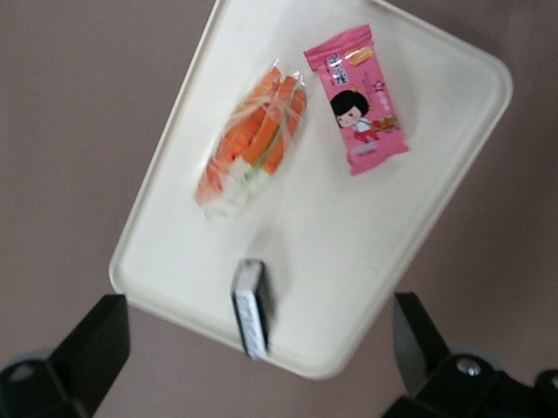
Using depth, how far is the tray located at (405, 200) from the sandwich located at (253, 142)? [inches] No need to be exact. 7in.
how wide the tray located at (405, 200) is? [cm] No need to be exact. 27cm.
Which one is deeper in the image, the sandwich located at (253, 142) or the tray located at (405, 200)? The tray.
